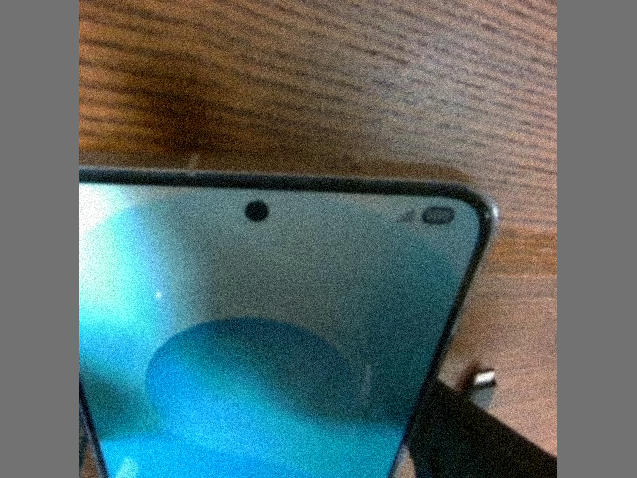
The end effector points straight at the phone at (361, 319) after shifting 18 mm right and 30 mm up.
